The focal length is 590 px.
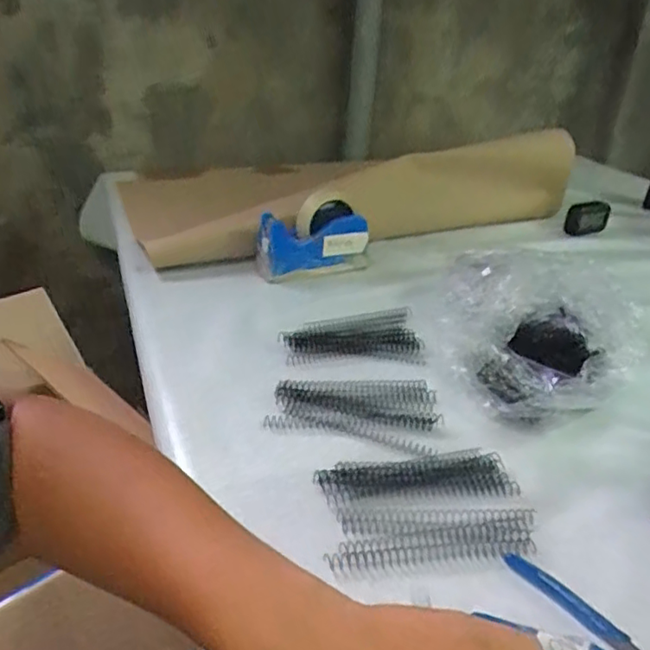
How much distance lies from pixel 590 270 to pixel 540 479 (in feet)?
0.741

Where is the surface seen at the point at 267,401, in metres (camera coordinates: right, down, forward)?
(-0.058, 0.077, 0.593)

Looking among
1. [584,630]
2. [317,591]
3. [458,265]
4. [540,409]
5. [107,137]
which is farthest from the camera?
[107,137]

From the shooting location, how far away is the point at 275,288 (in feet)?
2.620

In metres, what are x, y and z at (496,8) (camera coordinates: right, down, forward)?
(0.411, -0.759, 1.419)

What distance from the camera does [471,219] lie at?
1.030 m

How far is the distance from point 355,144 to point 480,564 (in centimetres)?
129.4

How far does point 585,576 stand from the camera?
0.445 metres

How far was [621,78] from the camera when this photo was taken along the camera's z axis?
5.280ft

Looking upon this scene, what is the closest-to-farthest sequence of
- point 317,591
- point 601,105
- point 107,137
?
point 317,591
point 107,137
point 601,105

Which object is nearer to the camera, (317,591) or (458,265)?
(317,591)

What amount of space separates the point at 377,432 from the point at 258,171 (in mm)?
909

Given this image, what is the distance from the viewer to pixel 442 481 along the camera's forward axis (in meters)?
0.512

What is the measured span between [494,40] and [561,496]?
1296 millimetres

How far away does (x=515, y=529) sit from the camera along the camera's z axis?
1.545ft

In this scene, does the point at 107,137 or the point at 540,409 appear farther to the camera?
the point at 107,137

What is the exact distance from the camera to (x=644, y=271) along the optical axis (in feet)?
3.137

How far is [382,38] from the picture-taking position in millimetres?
1357

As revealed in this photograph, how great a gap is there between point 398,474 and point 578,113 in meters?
1.494

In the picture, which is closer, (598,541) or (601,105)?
(598,541)

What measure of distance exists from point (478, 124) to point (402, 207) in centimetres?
77.9

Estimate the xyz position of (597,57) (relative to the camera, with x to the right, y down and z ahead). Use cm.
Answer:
(72.8, -71.4, 158.2)

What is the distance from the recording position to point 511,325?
592 mm
